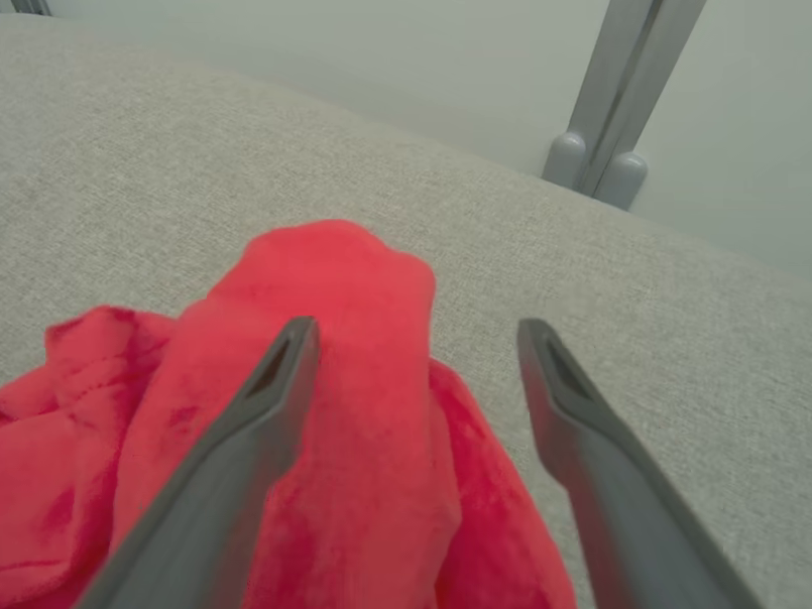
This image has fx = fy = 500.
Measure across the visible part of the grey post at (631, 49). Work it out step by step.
Real span ~ 7.5 cm
Edges: (598, 37), (674, 66)
Span in pixels = sqrt((674 - 598)**2 + (66 - 37)**2) = 81 px
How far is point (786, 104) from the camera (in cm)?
43.1
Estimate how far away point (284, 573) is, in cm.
9.9
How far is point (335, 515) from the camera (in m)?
0.101
